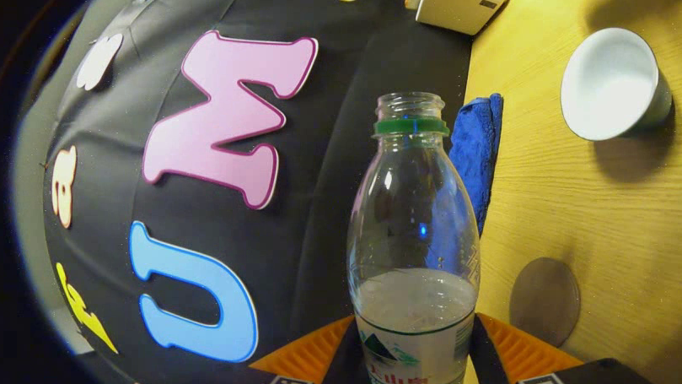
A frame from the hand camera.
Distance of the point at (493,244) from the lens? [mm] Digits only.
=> 230
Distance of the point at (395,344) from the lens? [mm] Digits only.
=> 89
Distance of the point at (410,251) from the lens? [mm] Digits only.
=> 88
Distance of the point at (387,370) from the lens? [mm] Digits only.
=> 95
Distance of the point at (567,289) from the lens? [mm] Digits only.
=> 113
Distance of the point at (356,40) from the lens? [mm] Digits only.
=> 438
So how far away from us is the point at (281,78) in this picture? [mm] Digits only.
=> 424
